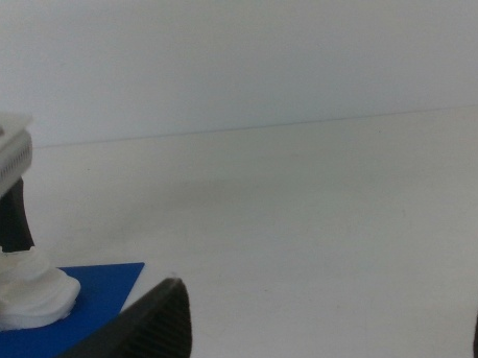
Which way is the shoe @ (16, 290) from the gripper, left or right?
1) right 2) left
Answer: 2
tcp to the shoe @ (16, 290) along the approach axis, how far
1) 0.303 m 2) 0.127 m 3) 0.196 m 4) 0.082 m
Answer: 3
